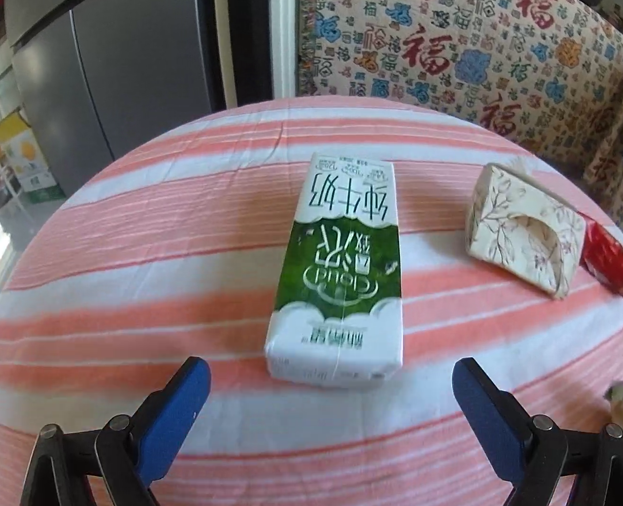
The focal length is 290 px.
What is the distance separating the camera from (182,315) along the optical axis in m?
0.135

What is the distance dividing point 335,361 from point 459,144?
0.255m

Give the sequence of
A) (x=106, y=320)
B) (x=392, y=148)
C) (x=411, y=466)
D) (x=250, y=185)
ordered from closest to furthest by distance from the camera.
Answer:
(x=411, y=466) < (x=106, y=320) < (x=250, y=185) < (x=392, y=148)

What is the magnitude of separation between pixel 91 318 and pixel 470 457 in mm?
208

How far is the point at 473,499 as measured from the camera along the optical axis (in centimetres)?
7.7

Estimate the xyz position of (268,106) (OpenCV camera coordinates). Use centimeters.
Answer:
(-4.8, -15.8, 28.5)

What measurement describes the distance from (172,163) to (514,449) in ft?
0.895

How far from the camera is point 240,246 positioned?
0.534ft

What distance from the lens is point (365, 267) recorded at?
10.9 centimetres

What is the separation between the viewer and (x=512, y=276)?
0.497 ft

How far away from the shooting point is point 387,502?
0.081 meters

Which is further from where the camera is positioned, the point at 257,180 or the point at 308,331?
the point at 257,180

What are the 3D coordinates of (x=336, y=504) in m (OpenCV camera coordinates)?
(0.008, 0.096, 0.082)

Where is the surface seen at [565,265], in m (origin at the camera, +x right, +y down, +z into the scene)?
(0.155, 0.004, 0.130)

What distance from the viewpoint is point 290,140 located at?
237 millimetres

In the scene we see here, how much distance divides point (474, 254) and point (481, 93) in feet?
2.199

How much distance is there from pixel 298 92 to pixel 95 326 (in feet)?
2.250

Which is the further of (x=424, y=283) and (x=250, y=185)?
(x=250, y=185)

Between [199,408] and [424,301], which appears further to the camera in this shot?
[424,301]

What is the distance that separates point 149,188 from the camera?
0.200 meters

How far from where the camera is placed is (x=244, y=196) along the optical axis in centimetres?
19.0

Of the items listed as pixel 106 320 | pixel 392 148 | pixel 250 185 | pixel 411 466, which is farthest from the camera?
pixel 392 148

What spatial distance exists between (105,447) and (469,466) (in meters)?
0.135
